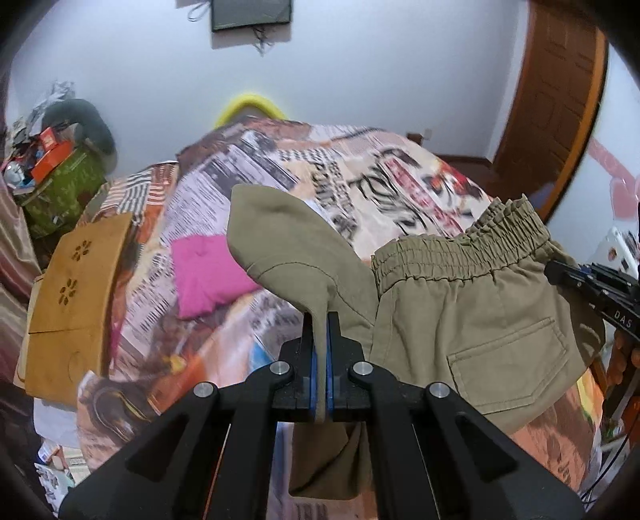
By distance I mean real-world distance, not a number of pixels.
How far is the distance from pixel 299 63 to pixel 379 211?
1.129 meters

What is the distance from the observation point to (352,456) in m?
0.101

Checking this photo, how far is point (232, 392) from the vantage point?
0.068 m

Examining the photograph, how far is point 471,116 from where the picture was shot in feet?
4.865

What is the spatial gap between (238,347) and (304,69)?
4.454 feet

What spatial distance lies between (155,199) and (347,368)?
81.4 cm

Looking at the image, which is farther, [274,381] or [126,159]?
[126,159]

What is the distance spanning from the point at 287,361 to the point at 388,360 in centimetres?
7.6

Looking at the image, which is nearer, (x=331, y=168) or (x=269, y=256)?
(x=269, y=256)

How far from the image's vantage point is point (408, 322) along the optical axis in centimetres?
14.5

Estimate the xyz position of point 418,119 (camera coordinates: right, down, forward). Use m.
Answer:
(0.688, -0.980, 1.437)

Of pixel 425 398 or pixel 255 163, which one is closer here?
pixel 425 398

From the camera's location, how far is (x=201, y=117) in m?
1.070

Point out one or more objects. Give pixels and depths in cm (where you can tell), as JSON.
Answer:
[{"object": "olive-green pants", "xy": [472, 320], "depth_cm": 14.0}, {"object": "pink garment", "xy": [208, 272], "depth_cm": 35.3}, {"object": "patch pocket", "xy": [508, 356]}, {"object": "bed", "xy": [293, 157], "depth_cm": 53.1}]

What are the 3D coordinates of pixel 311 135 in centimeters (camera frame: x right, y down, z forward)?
(-2.6, -33.0, 60.4)

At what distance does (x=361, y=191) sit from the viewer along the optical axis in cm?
49.8

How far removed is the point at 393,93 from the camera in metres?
1.258

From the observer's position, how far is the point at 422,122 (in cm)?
146.3
